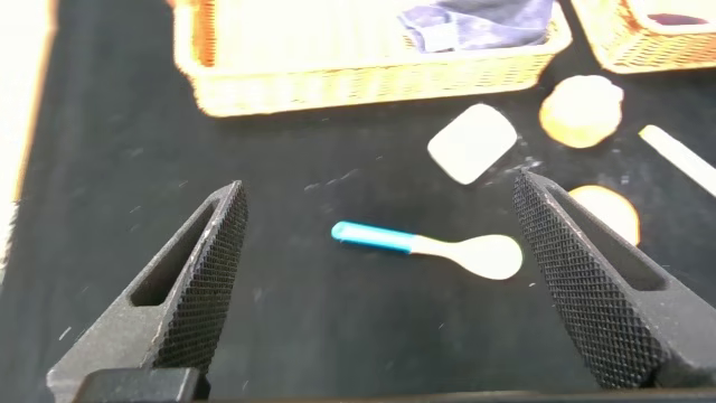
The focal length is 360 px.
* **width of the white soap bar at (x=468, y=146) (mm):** 62
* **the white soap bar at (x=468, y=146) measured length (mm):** 90
